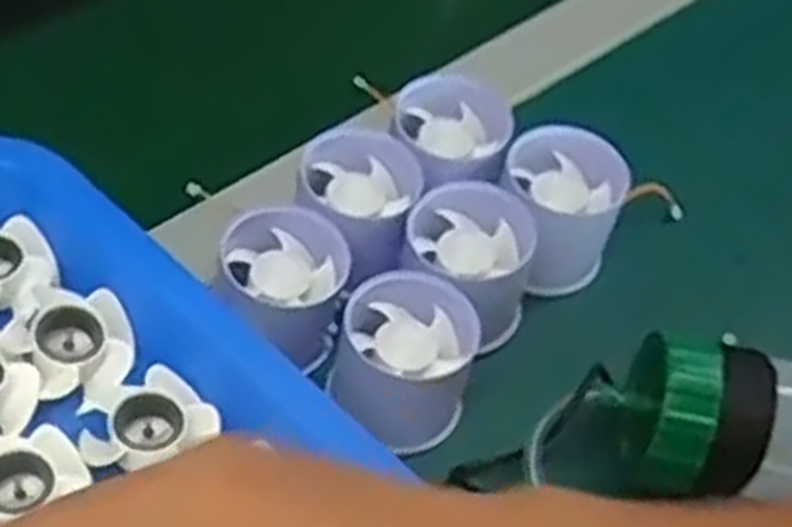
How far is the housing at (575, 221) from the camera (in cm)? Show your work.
Opposite edges: (562, 124), (562, 296)
Actual size ≈ 7.4 cm
Size in pixels = 296 - 124 = 172 px
Focal length ≈ 1150 px
Distance from the camera = focal length × actual size / size in pixels = 1150 × 7.4 / 172 = 49.5 cm
